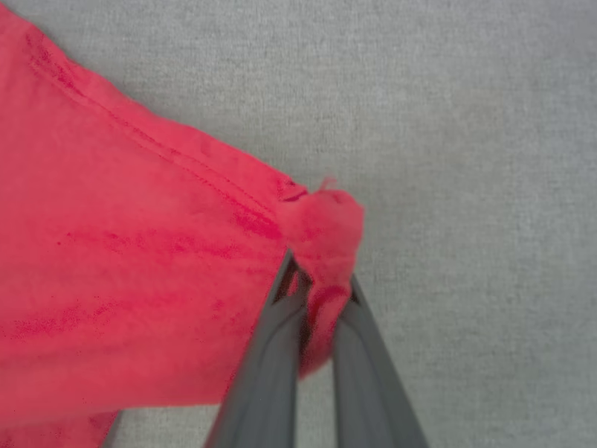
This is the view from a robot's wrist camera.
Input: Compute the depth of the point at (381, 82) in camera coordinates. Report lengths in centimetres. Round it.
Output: 18
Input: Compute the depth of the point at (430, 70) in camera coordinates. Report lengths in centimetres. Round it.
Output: 18
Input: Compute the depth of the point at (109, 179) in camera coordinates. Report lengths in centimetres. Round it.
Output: 17
